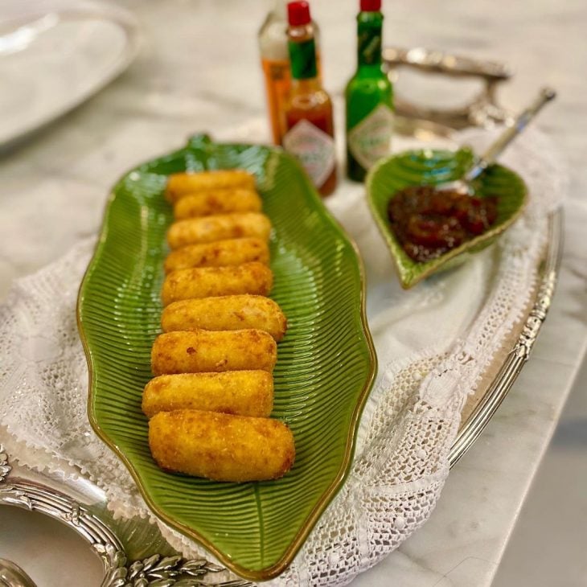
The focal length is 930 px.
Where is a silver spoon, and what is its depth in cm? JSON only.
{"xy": [498, 144], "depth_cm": 62.0}
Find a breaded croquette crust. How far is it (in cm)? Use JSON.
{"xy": [221, 445], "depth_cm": 47.2}
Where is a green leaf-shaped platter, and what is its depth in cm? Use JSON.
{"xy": [300, 371], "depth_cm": 52.0}
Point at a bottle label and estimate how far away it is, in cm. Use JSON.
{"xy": [312, 150], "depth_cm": 63.6}
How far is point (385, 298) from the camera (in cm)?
57.2
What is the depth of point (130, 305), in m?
0.56
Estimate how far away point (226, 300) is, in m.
0.54
